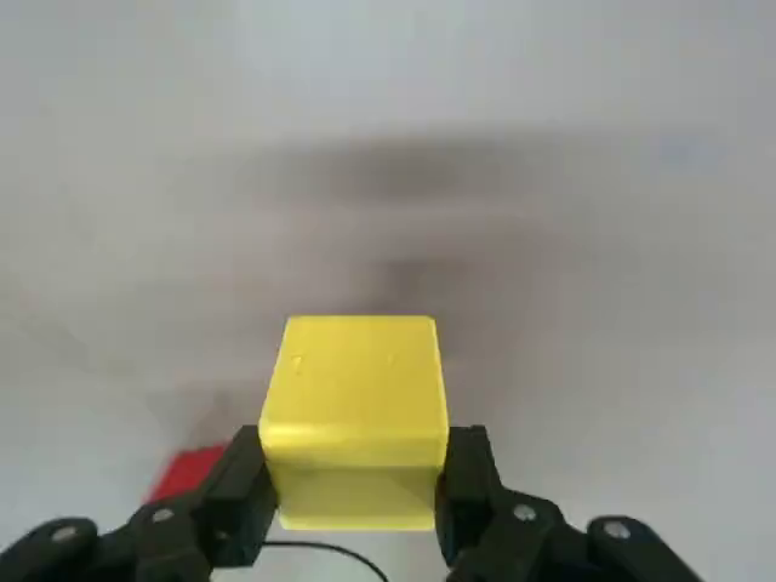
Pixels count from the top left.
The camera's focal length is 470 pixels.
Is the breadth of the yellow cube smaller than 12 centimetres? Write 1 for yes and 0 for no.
1
